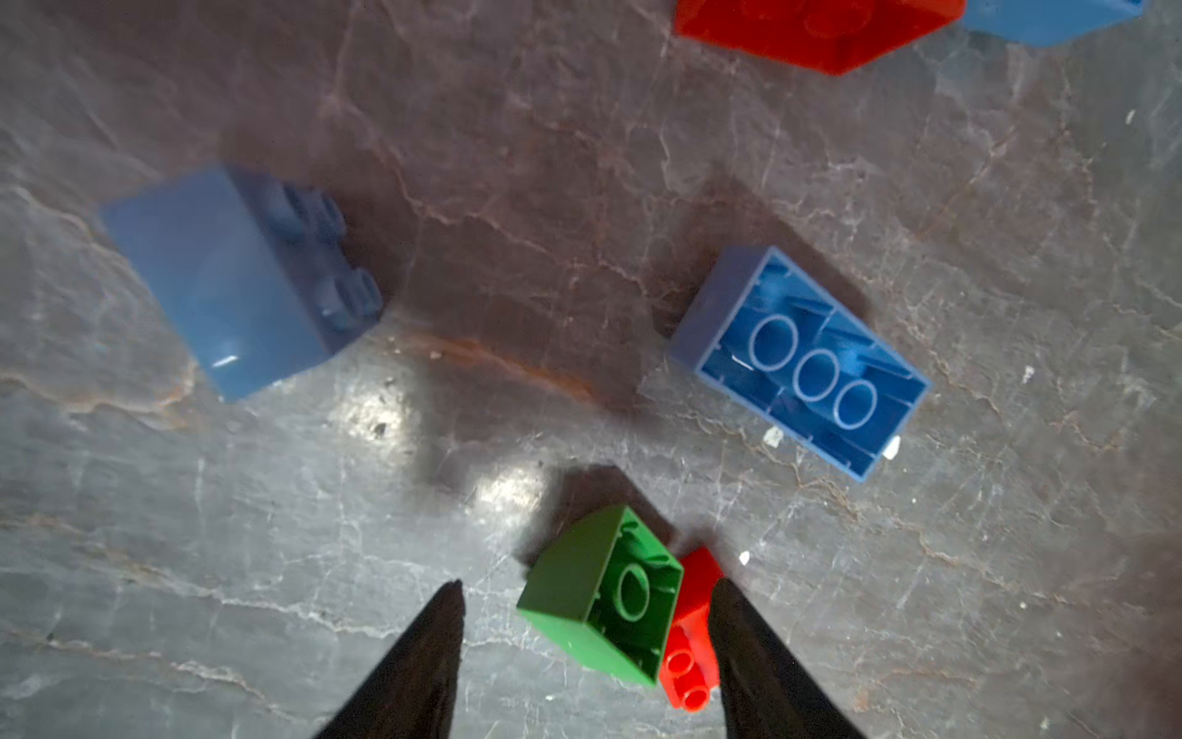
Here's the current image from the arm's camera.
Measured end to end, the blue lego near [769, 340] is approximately seven centimetres.
